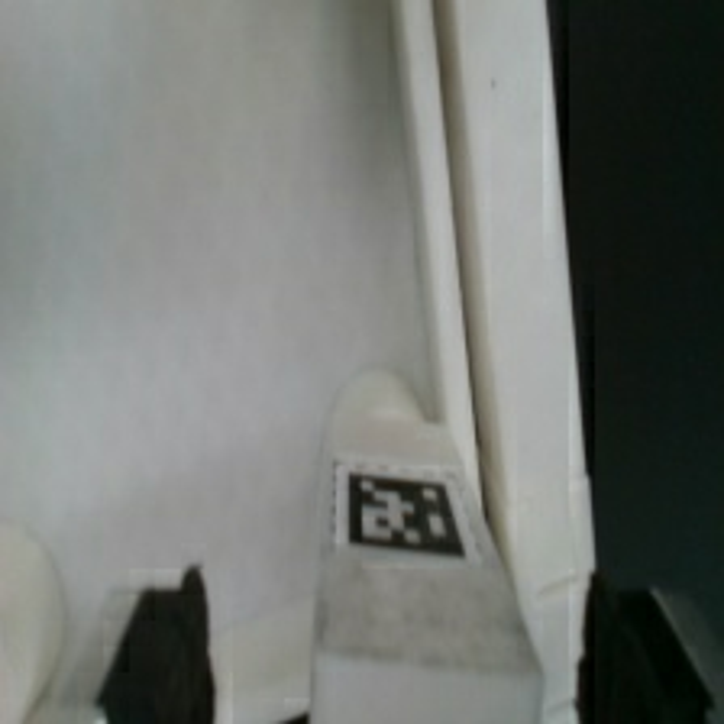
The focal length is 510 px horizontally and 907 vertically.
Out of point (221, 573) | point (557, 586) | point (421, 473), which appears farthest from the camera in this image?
point (221, 573)

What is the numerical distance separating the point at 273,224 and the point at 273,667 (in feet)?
0.229

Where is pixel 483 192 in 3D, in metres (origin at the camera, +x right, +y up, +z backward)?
(0.028, 0.022, -0.122)

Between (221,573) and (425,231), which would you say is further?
(221,573)

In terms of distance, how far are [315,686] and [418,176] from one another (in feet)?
0.259

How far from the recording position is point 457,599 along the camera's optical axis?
8.0cm

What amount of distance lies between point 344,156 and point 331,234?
0.013 metres

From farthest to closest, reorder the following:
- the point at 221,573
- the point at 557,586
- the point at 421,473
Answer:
the point at 221,573 > the point at 557,586 > the point at 421,473

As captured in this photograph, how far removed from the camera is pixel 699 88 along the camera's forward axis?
0.147 metres

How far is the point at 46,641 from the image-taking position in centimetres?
15.0

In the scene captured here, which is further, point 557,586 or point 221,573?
point 221,573

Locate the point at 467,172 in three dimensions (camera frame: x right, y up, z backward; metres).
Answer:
(0.024, 0.025, -0.121)

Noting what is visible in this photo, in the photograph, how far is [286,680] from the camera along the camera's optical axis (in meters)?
0.136

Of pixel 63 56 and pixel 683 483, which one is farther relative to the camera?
pixel 683 483

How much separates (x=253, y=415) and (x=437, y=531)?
0.076 m

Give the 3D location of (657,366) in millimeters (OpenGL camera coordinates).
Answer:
(89, -2, -156)

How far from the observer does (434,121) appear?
0.119 meters

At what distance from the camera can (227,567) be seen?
0.158 meters

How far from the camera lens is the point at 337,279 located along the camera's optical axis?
149 mm

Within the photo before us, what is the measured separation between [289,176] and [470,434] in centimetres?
6.5

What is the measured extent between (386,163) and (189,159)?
55 millimetres

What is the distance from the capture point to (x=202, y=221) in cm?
14.5

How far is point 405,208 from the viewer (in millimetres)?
147
